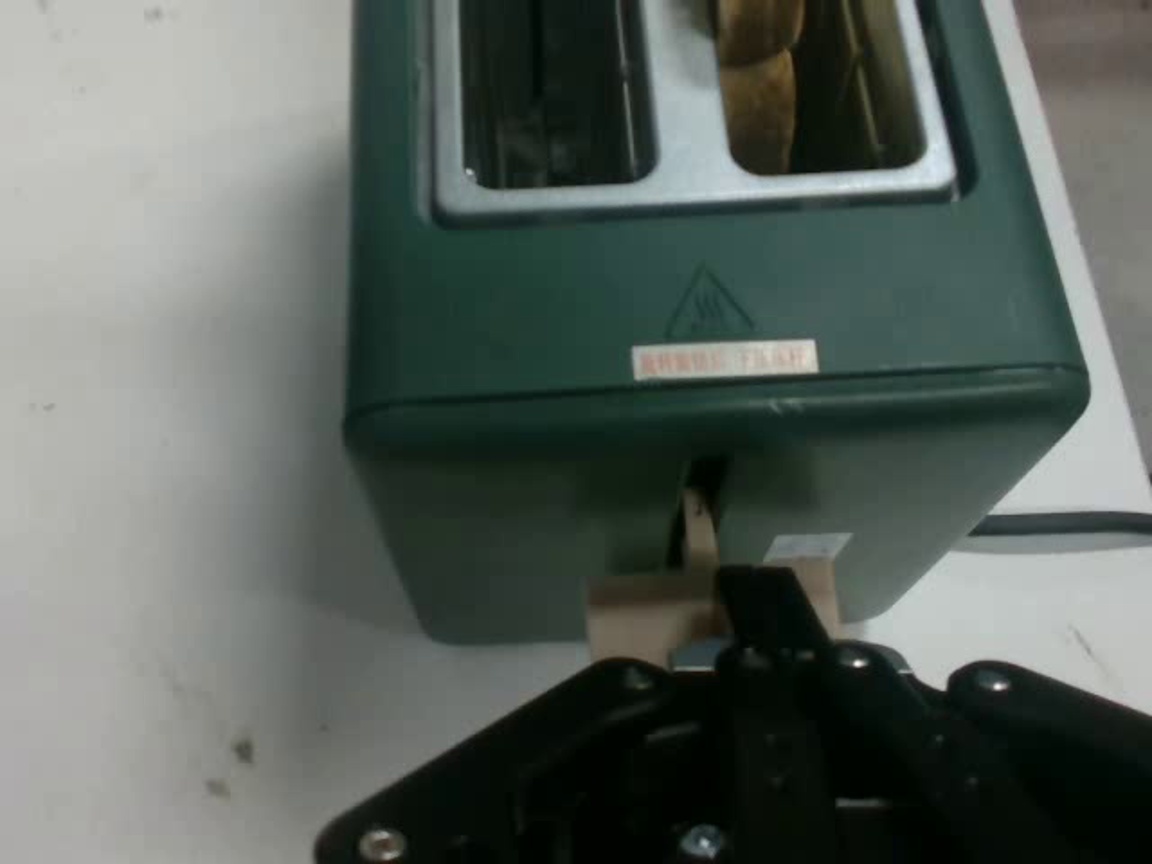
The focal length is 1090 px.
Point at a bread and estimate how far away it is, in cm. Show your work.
Location: (765, 90)
Opposite edges: (720, 88), (796, 88)
Size in the image = 796 − 720 = 76 px
Physical size ≈ 1.6 cm
Distance = focal length × physical size / size in the image = 1090 × 1.6 / 76 = 22.9 cm
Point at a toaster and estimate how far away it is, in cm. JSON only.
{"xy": [722, 452], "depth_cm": 18.7}
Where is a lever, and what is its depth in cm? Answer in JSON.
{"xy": [639, 621], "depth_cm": 18.9}
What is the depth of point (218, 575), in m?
0.335
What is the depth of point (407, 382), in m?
0.184
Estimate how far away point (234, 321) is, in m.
0.369
